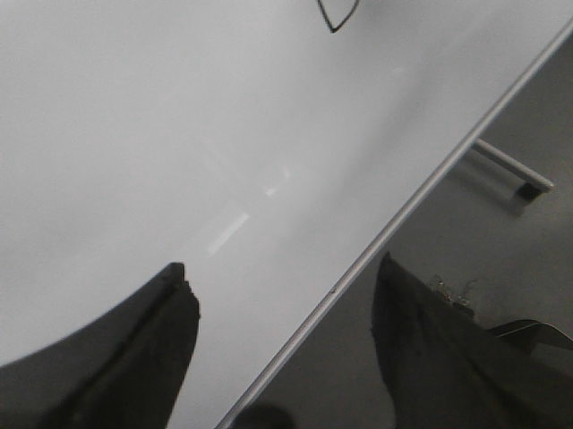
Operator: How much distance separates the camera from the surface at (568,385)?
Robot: 7 cm
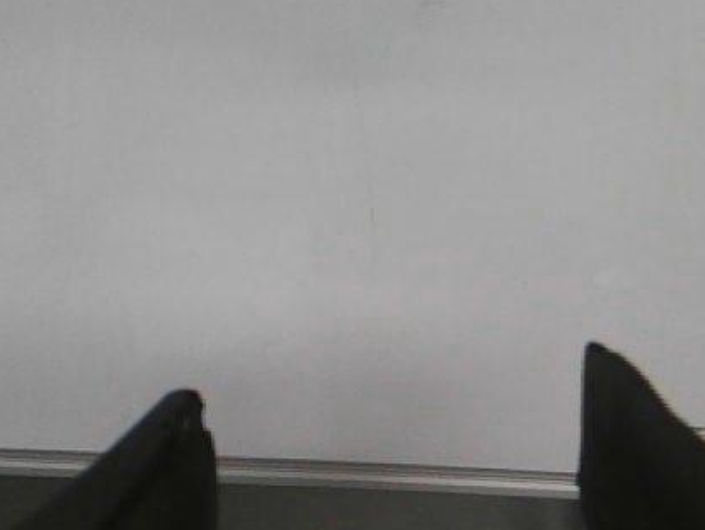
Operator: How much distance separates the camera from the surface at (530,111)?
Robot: 32 cm
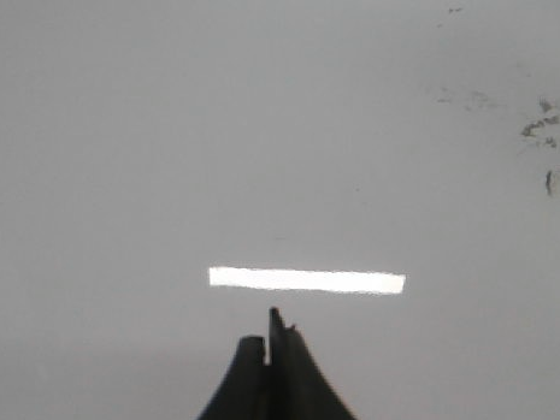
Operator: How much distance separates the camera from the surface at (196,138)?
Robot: 35 cm
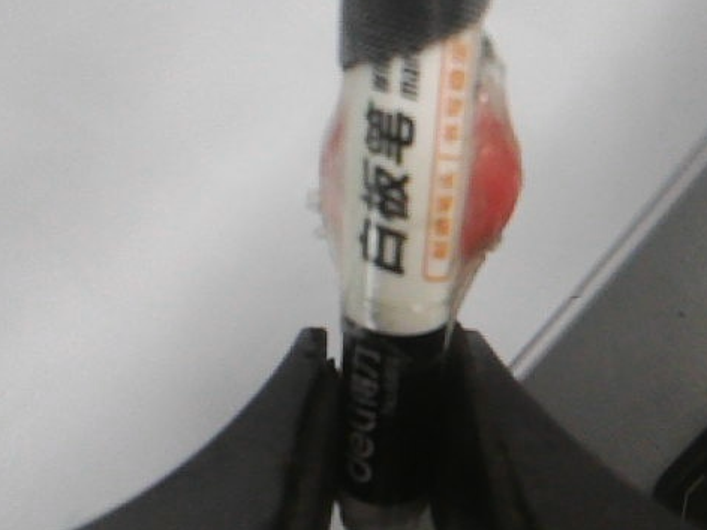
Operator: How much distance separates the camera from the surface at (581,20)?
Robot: 32 cm
